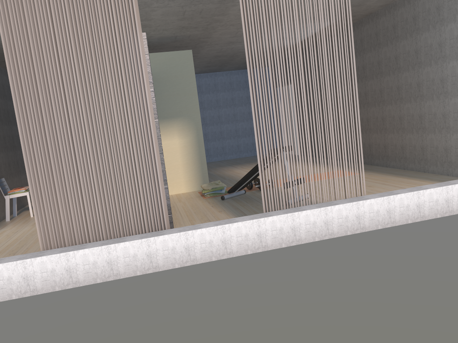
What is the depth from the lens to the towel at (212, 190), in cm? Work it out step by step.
Opposite edges: (201, 191), (225, 190)
Actual span parallel to the image plane ≈ 39.2 cm
Span in pixels = √((225 - 201)² + (191 - 190)²) = 24 px
Focal length ≈ 400 px
Distance from the camera = focal length · actual span / span in pixels = 400 · 39.2 / 24 = 653.3 cm
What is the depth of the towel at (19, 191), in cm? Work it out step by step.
Opposite edges: (7, 192), (28, 189)
Actual span parallel to the image plane ≈ 36.2 cm
Span in pixels = √((28 - 7)² + (192 - 189)²) = 21 px
Distance from the camera = focal length · actual span / span in pixels = 400 · 36.2 / 21 = 689.5 cm
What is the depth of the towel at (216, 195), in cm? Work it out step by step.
Opposite edges: (201, 195), (228, 193)
Actual span parallel to the image plane ≈ 44.6 cm
Span in pixels = √((228 - 201)² + (195 - 193)²) = 27 px
Distance from the camera = focal length · actual span / span in pixels = 400 · 44.6 / 27 = 660.7 cm
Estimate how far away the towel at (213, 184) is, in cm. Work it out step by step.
Opposite edges: (202, 189), (224, 183)
Actual span parallel to the image plane ≈ 37.2 cm
Span in pixels = √((224 - 202)² + (189 - 183)²) = 23 px
Distance from the camera = focal length · actual span / span in pixels = 400 · 37.2 / 23 = 647.0 cm
